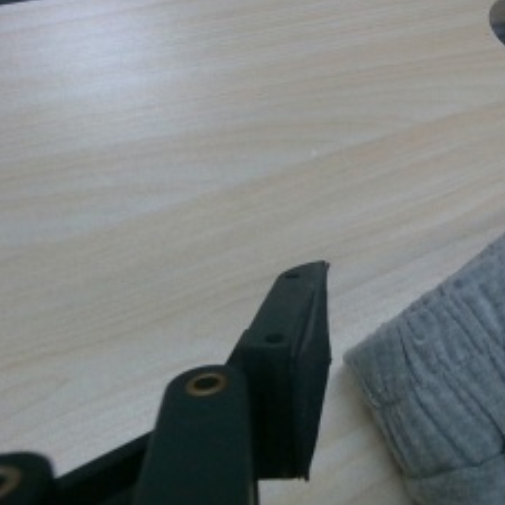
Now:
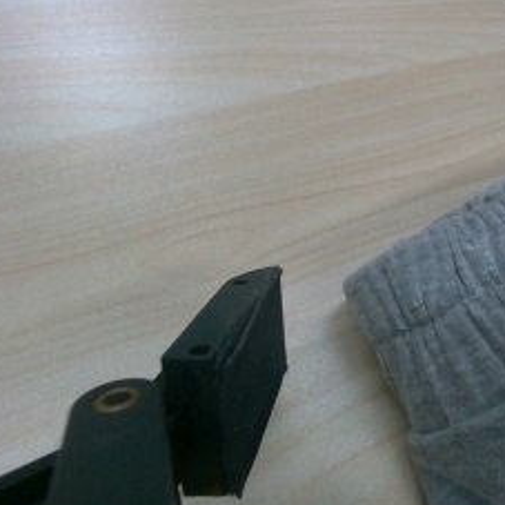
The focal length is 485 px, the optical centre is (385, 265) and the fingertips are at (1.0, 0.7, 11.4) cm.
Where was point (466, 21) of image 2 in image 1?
[462, 74]
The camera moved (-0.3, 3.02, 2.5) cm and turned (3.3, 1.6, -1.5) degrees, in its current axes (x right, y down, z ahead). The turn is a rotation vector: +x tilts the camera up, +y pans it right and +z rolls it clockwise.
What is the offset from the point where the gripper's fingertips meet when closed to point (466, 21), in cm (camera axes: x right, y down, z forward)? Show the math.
Match in image 1: (462, 74)
Lens distortion: small
Without the rotation = (462, 74) rotated by (-3.3, -1.6, 1.5) degrees = (451, 108)
Parallax in y = 108 - 21 = 87 px
Pixels from centre = 108 - 265 = -157 px
Depth = (focal length × move down - pixels from centre × move ahead) / parallax = (485 × 3.02 - (-157) × 2.5) / 87 = (1464.7 - (-392.5)) / 87 = 1857.2 / 87 = 21.3 cm
Right of the camera = (x - centre x) × depth / focal length = (466 - 385) × 21.3 / 485 = 3.6 cm
Down from the camera = (y - centre y) × depth / focal length = (21 - 265) × 21.3 / 485 = -10.7 cm
Offset = (right, down, depth) - fingertips = (3.6, -10.7, 21.3) - (1.0, 0.7, 11.4) = (2.6, -11.4, 9.9) cm
Would closing now pinch that exact spot? no
